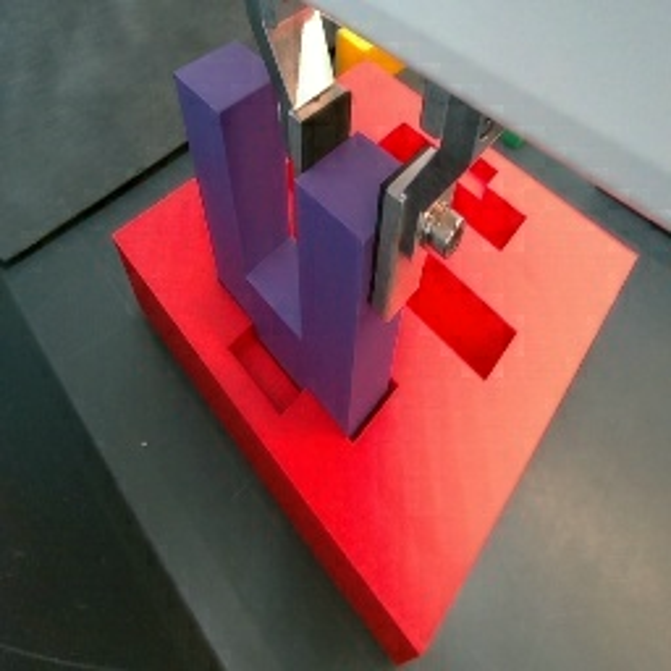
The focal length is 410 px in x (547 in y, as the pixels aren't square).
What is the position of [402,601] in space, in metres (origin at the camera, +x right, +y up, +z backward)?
(0.030, -0.079, -0.163)

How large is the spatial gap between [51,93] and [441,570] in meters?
0.349

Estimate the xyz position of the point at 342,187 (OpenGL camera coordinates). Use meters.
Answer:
(0.005, 0.037, -0.133)

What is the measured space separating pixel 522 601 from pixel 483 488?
2.70 inches

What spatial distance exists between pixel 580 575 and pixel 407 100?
26.4cm

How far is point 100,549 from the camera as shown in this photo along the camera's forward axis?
7.05 inches

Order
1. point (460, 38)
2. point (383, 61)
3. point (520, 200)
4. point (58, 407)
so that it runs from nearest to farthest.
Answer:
point (460, 38) → point (58, 407) → point (520, 200) → point (383, 61)

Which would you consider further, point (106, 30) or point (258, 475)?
point (106, 30)

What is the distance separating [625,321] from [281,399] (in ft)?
0.854

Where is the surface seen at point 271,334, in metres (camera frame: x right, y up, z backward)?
(-0.029, 0.002, -0.210)

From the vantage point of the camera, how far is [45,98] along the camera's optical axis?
0.297 meters

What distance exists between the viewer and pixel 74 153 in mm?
308

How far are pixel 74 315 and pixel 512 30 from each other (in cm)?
29.8

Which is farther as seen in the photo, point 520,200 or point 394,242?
point 520,200

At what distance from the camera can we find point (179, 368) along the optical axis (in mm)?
265

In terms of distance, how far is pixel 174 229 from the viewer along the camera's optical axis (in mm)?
244

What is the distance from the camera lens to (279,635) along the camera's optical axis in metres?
0.202

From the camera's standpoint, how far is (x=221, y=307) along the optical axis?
0.221 m

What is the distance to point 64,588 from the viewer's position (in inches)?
5.75

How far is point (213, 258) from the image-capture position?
23.6cm

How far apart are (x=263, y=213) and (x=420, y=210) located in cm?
9.9

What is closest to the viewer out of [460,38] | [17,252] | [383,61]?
[460,38]

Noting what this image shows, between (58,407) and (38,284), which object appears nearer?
(58,407)
